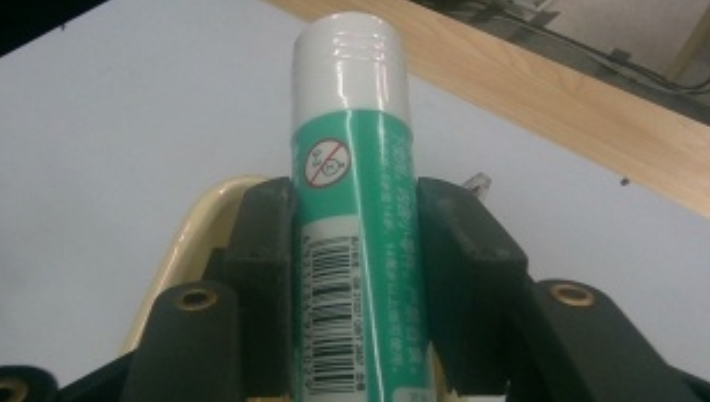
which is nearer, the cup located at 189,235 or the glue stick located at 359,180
the glue stick

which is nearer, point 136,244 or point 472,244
point 472,244

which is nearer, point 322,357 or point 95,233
point 322,357

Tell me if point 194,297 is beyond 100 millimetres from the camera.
nope

